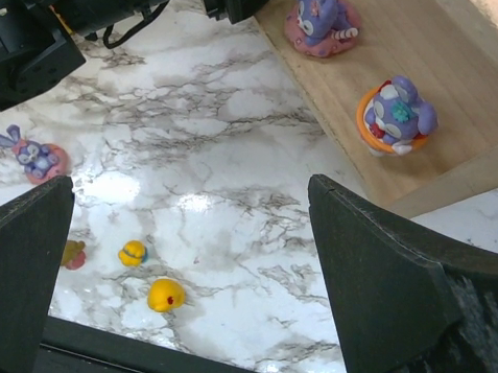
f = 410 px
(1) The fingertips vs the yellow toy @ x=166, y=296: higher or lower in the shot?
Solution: higher
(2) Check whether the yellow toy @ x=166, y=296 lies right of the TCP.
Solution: no
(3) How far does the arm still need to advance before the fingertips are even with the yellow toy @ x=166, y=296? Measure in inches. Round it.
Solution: 3
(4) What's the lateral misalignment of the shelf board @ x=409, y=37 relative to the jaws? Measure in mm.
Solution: right 190
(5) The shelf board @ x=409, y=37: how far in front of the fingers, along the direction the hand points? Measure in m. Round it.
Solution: 0.21
